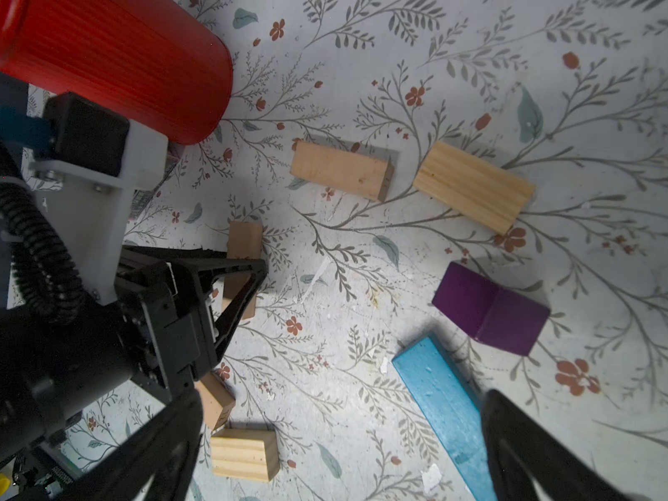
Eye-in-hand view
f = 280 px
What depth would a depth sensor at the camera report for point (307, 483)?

About 21.9 centimeters

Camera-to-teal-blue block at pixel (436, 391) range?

About 16.6 centimeters

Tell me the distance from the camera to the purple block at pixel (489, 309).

About 14.0 centimeters

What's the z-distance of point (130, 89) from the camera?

About 21.0 centimeters

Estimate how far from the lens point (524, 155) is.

About 16.0 centimeters

